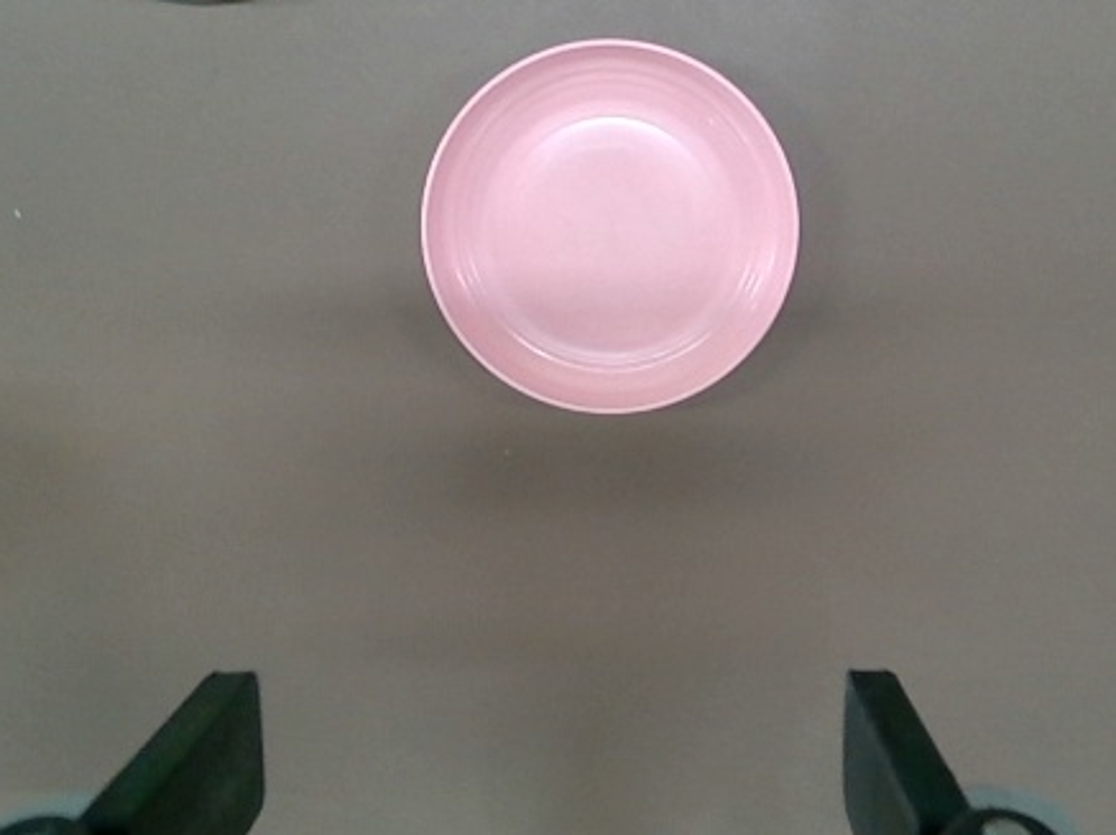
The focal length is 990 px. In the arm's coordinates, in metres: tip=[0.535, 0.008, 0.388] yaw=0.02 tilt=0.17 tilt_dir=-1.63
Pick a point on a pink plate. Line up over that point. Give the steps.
Pink plate: pixel (606, 200)
Where the gripper would land: (608, 254)
Gap right in the picture ≈ 0.001 m
Gap up in the picture ≈ 0.029 m
Picture right, in the arm's axes = (cos(yaw), sin(yaw)) = (cos(0.02), sin(0.02)) = (1.000, 0.020)
Picture up, in the arm's axes = (-sin(yaw), cos(yaw)) = (-0.020, 1.000)
Move = gap right × picture right + gap up × picture up = 0.001 × (1.000, 0.020) + 0.029 × (-0.020, 1.000) = (0.000, 0.029) m
Target = tip + move = (0.535, 0.008) + (0.000, 0.029) = (0.535, 0.037) m
Length of the move = √(0.000² + 0.029²) = 0.029 m
Lined up to begin with (within 0.02 m)? 0.029 ≥ 0.02, so no
